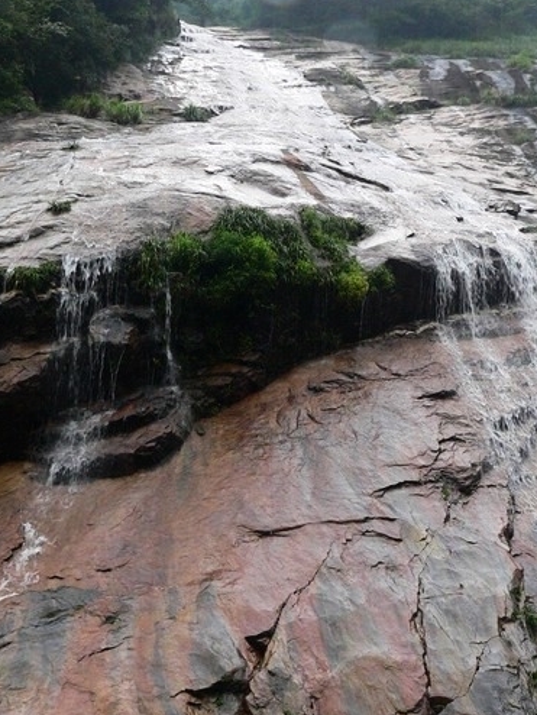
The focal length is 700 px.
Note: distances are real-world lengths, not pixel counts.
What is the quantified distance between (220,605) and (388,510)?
7.85 ft

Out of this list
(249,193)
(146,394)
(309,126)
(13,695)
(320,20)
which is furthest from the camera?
(320,20)

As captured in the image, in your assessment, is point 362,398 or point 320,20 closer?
point 362,398

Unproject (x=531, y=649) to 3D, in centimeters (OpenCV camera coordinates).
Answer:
(274, 302, 720)

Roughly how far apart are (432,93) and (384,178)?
41.7 ft

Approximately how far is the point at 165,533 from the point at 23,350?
126 inches

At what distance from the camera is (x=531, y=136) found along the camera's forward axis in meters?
22.8

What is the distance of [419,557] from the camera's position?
7.93 metres

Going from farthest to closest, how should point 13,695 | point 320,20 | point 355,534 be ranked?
point 320,20 > point 355,534 > point 13,695

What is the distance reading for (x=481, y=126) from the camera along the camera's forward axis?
2378 centimetres

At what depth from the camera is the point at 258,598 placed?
7423 mm

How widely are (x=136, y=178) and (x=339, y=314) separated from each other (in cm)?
456

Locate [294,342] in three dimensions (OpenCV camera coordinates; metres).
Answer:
(0.42, -0.24, 11.09)

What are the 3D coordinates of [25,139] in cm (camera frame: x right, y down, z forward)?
(-542, -487, 1567)

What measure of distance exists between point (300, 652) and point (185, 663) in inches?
44.1

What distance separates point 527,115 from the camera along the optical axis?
2426 cm

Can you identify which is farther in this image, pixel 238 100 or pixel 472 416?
pixel 238 100

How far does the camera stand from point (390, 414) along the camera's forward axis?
10.1m

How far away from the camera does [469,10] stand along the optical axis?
1394 inches

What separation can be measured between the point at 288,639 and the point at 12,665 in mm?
2674

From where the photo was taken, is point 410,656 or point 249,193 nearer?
point 410,656

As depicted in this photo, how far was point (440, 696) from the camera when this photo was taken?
260 inches

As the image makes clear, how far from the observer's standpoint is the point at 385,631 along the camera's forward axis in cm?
714
